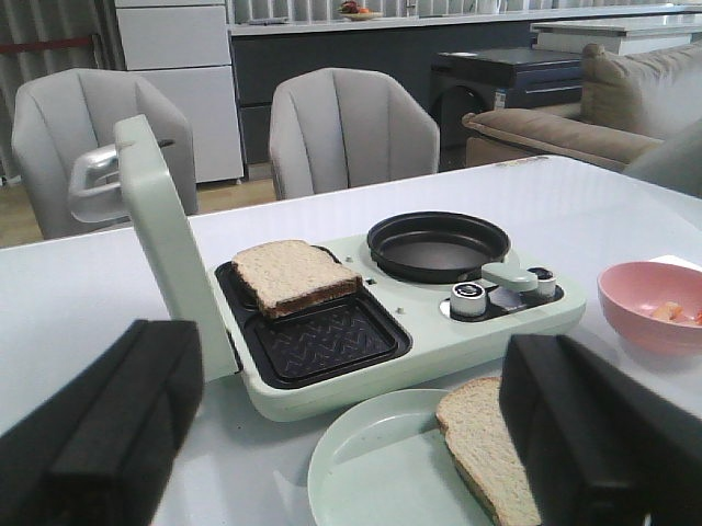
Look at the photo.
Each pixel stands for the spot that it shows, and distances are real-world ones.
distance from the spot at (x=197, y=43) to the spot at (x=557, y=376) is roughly 333.4 centimeters
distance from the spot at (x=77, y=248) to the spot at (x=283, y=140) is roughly 66.0 centimeters
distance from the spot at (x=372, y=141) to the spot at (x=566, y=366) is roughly 145.1 centimeters
